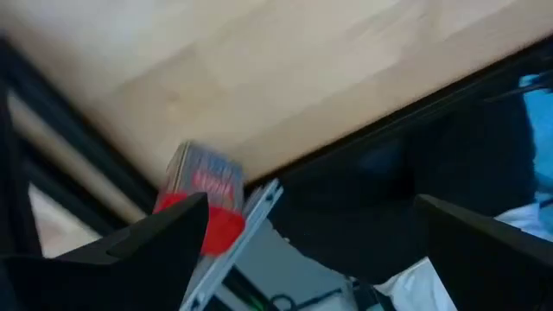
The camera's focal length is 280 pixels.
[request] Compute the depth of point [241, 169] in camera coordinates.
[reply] around 28.7 cm
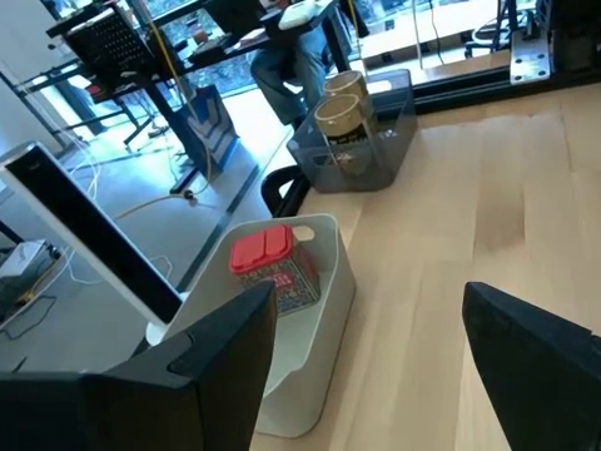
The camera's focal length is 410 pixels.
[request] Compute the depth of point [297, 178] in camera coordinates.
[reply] around 60.0 cm
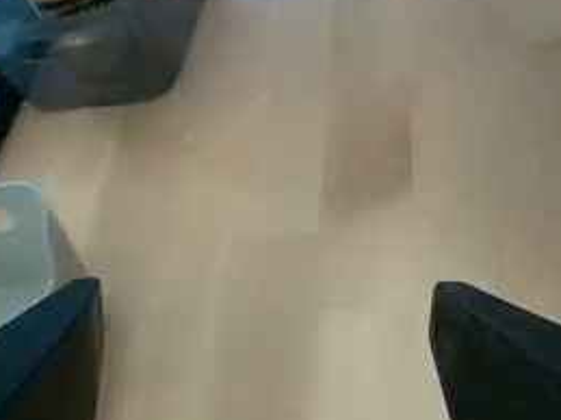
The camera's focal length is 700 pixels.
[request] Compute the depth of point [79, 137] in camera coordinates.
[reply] around 47.5 cm
